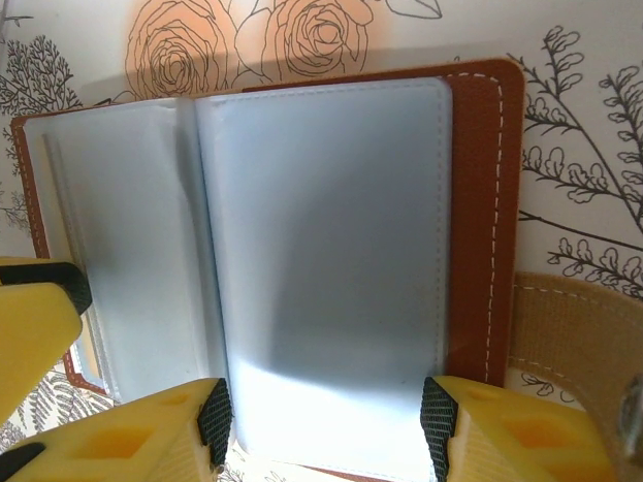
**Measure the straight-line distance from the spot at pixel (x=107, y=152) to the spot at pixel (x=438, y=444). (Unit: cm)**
11.0 cm

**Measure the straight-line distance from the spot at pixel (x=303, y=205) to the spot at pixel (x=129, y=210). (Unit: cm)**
5.5 cm

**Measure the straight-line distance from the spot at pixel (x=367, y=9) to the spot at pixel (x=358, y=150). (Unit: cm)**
3.0 cm

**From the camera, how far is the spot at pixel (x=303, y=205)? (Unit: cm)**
8.8 cm

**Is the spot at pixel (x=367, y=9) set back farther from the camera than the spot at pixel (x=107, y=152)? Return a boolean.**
False

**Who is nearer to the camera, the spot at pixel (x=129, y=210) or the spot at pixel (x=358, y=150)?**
The spot at pixel (x=358, y=150)

